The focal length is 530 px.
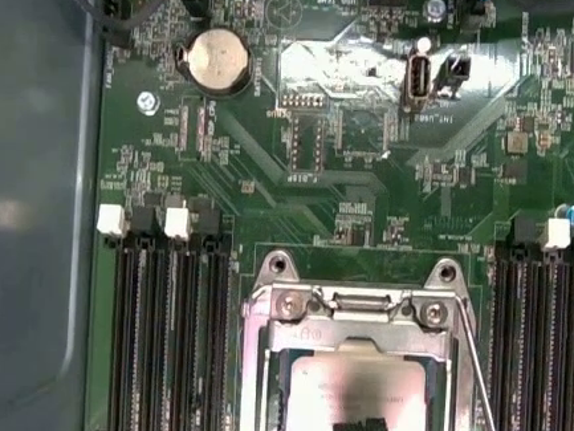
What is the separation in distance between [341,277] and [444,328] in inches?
1.45

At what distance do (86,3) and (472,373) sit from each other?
0.537 ft

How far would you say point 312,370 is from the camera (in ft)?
0.539

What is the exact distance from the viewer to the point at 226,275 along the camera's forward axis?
174mm

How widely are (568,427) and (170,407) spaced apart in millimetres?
129

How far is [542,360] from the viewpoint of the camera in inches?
6.37

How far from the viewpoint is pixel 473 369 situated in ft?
0.540

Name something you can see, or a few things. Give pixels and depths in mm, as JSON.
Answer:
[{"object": "thin locking lever", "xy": [479, 364], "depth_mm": 165}, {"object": "green board", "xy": [347, 159], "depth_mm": 174}, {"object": "cpu cover", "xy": [354, 308], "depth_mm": 166}]

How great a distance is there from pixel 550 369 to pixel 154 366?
12.9cm

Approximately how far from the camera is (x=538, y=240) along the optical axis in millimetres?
156

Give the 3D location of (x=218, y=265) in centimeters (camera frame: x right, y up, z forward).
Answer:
(-2.2, -1.6, 17.4)

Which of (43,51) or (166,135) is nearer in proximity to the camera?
(43,51)

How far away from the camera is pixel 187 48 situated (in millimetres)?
176

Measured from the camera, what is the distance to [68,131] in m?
0.170

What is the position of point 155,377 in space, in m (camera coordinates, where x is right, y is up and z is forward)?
(-0.043, -0.053, 0.174)

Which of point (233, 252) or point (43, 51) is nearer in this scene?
point (43, 51)

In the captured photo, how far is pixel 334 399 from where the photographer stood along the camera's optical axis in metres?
0.163
